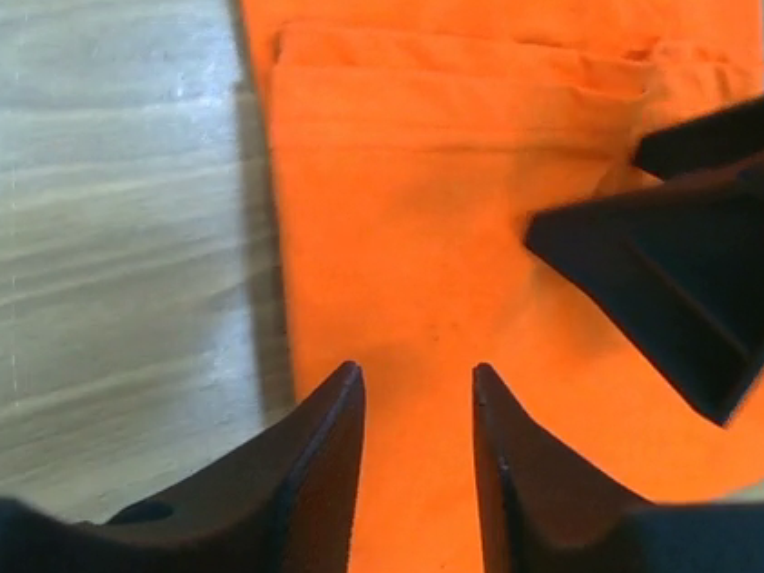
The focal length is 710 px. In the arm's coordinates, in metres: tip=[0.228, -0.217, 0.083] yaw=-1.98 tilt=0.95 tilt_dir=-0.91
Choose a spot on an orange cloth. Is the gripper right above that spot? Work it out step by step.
Orange cloth: pixel (478, 20)
Going straight down, the gripper lands at: (311, 346)
Gap right in the picture: about 0.058 m
Gap up in the picture: about 0.097 m
Picture right, in the arm's axes = (cos(yaw), sin(yaw)) = (cos(-1.98), sin(-1.98)) = (-0.398, -0.917)
Picture up, in the arm's axes = (-sin(yaw), cos(yaw)) = (0.917, -0.398)
Move = gap right * picture right + gap up * picture up = 0.058 * (-0.398, -0.917) + 0.097 * (0.917, -0.398) = (0.066, -0.092) m
Target = tip + move = (0.228, -0.217) + (0.066, -0.092) = (0.294, -0.309) m
Distance to move = sqrt(0.066^2 + (-0.092)^2) = 0.113 m
Lined up (within 0.02 m)? 0.113 >= 0.02, so no
